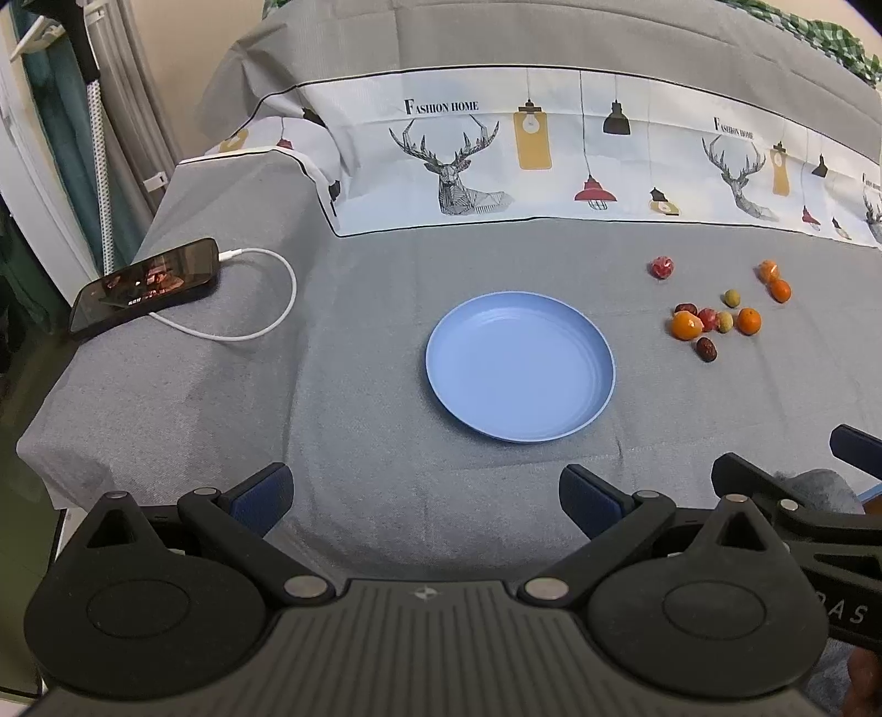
Would the blue plate at [516, 364] make it through a 10 centimeters-wide passage? Nope.
Please tell me the depth of the oval orange fruit at [748, 317] as seen from the camera. (in cm) About 43.1 centimeters.
Ranking the phone at [179, 274] and the blue plate at [516, 364] by distance from the camera, which comes out farther? The blue plate.
